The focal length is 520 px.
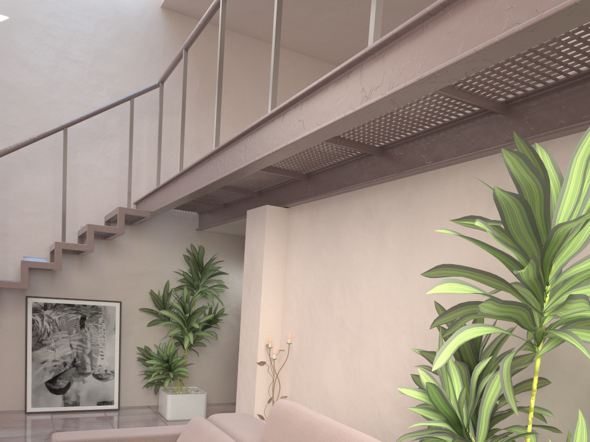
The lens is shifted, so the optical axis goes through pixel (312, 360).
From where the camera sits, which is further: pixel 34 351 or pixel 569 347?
pixel 34 351

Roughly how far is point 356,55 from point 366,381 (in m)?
1.73

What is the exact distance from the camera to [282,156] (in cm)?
253

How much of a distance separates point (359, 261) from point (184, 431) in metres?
1.42

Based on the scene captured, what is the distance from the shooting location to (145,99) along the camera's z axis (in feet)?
18.1

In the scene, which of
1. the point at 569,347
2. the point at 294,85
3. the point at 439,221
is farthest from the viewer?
the point at 294,85

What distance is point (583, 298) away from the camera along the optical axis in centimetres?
110

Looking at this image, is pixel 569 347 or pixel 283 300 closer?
pixel 569 347

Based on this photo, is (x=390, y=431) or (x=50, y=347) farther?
(x=50, y=347)

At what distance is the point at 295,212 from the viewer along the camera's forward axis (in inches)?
153

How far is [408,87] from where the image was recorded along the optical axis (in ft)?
5.34

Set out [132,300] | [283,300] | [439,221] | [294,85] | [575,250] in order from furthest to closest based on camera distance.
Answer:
[294,85] → [132,300] → [283,300] → [439,221] → [575,250]

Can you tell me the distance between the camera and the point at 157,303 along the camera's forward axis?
5.66 m

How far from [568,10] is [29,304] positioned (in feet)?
17.2

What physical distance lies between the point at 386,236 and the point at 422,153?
476 millimetres

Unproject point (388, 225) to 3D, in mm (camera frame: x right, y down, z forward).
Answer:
(422, -748, 2903)

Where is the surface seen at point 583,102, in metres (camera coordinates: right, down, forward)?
(0.98, -0.93, 1.88)

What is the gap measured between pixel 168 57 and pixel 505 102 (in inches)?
184

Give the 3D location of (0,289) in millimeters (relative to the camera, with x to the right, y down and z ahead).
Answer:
(-3067, -700, 5128)

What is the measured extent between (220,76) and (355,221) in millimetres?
1268

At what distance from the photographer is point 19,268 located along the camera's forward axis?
518 cm

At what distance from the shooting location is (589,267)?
49.8 inches

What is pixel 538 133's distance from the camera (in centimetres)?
204
